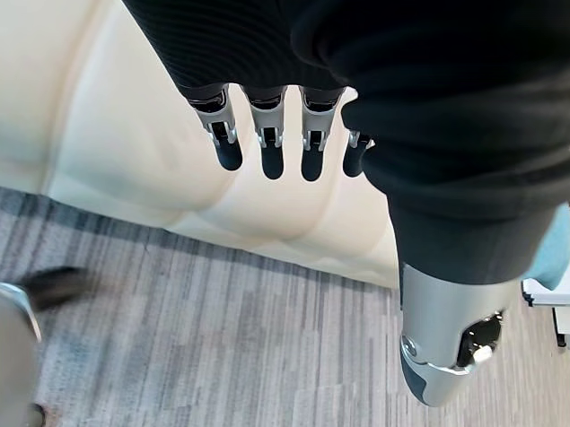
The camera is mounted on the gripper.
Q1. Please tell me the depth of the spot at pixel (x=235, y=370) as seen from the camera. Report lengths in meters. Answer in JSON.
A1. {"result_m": 0.693}

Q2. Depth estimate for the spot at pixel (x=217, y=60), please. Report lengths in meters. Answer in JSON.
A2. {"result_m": 0.083}

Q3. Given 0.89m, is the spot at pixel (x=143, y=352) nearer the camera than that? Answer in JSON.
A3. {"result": true}

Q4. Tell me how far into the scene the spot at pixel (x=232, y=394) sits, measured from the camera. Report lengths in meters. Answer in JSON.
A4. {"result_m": 0.676}

